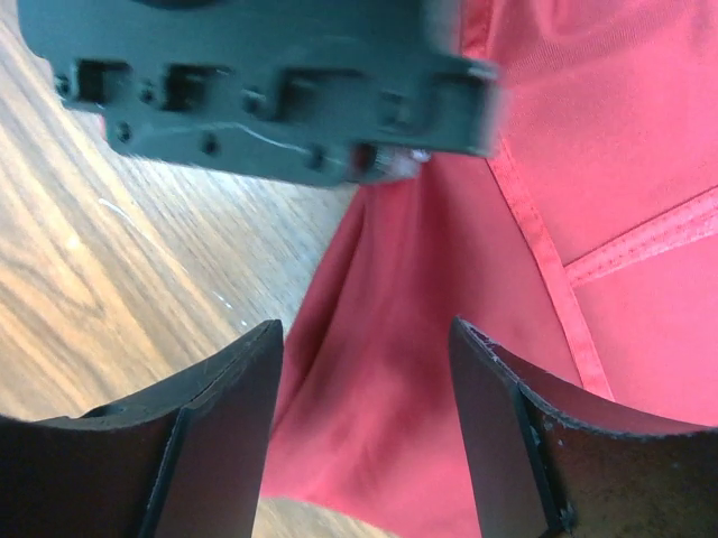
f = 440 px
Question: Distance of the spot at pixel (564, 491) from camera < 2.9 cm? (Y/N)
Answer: N.

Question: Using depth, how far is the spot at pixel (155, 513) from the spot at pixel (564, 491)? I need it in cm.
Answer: Around 6.1 cm.

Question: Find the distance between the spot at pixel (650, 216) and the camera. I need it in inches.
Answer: Around 6.0 in.

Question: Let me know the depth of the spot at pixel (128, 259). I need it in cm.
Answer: Around 19.2 cm.

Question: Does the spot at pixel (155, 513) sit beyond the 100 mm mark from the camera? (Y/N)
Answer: N.

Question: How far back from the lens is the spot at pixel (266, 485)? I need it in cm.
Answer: Around 19.6 cm.

